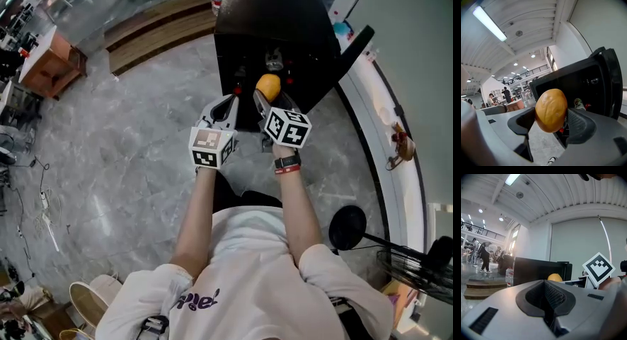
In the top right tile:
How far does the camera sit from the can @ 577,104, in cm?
34.5 cm
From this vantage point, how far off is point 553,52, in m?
2.804 m
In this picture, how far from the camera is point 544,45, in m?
2.064 m
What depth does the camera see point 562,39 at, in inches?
53.3 in
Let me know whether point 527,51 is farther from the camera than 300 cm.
no
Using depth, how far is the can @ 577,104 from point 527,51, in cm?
260.9 cm
